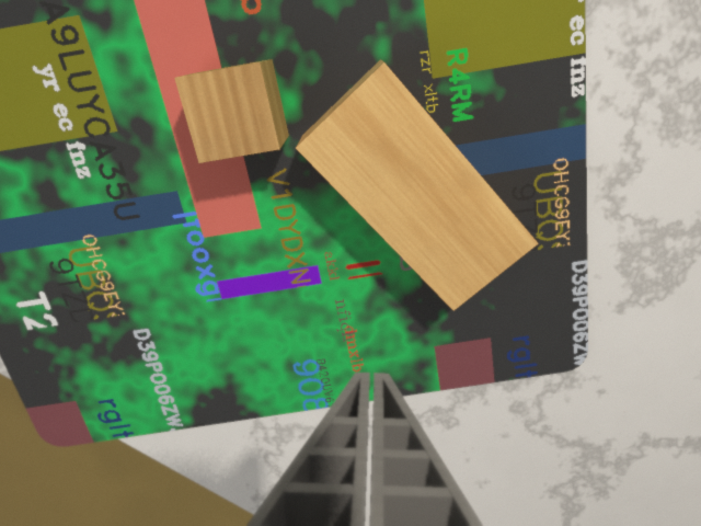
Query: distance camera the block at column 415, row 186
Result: about 20.9cm
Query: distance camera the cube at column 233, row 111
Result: about 19.8cm
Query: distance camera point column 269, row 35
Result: about 21.7cm
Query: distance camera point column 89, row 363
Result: about 27.5cm
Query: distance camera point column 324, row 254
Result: about 25.2cm
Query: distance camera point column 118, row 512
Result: about 133.6cm
